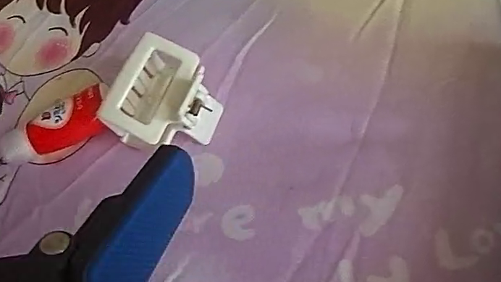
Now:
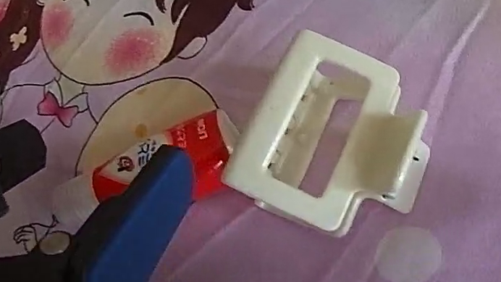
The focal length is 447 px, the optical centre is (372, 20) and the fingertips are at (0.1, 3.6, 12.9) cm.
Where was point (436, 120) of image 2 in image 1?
[227, 89]
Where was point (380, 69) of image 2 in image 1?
[188, 55]
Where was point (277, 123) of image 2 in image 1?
[126, 85]
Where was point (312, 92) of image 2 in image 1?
[157, 73]
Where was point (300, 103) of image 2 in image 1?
[144, 76]
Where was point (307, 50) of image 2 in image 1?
[146, 43]
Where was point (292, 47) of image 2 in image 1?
[139, 42]
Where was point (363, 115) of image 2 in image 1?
[174, 80]
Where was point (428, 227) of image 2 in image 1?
[217, 153]
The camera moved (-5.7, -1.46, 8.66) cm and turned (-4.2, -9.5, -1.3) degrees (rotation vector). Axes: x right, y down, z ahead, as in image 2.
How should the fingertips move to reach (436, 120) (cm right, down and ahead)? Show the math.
Same point in image 1: (227, 89)
Lens distortion: too large to triangulate
Estimated depth ~ 13.9 cm
Right of the camera = (x - centre x) * depth / focal length = (436 - 372) * 13.9 / 447 = 2.0 cm
Down from the camera = (y - centre y) * depth / focal length = (120 - 20) * 13.9 / 447 = 3.1 cm
From the fingertips = (right, down, depth) - fingertips = (2.0, 3.1, 13.9) - (0.1, 3.6, 12.9) = (1.9, -0.5, 1.0) cm
Would the fingertips close on that exact spot? maybe
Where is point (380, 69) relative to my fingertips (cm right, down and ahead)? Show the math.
Same point in image 1: (188, 55)
Lens distortion: too large to triangulate
Estimated depth ~ 12.8 cm
Right of the camera = (x - centre x) * depth / focal length = (380 - 372) * 12.8 / 447 = 0.2 cm
Down from the camera = (y - centre y) * depth / focal length = (69 - 20) * 12.8 / 447 = 1.4 cm
From the fingertips = (right, down, depth) - fingertips = (0.2, 1.4, 12.8) - (0.1, 3.6, 12.9) = (0.1, -2.2, -0.1) cm
Would the fingertips close on that exact spot? no
